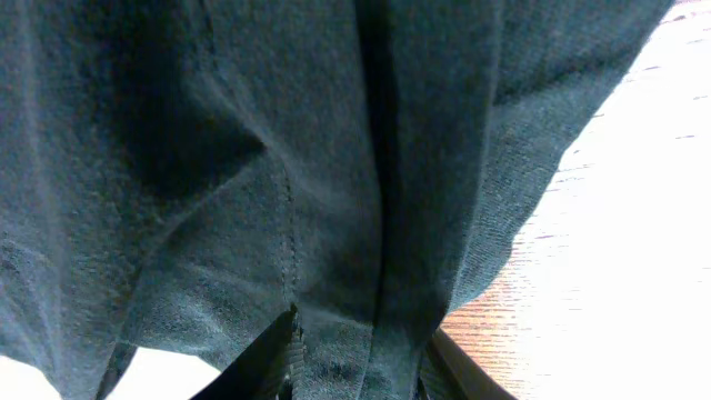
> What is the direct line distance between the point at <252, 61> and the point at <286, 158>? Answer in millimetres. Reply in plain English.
A straight line from the point at <252, 61> to the point at <286, 158> would be 17 millimetres long.
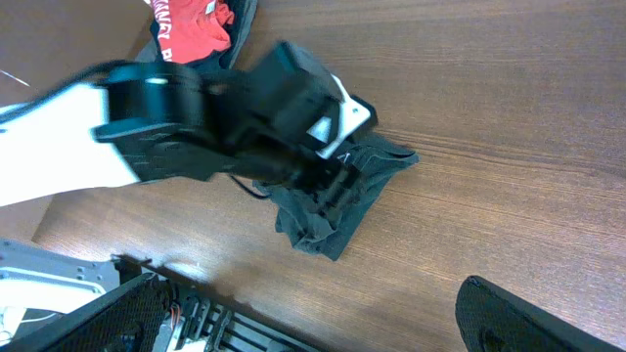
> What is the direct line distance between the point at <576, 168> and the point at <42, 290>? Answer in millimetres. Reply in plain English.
A straight line from the point at <576, 168> to the point at <42, 290> would be 671 millimetres long.
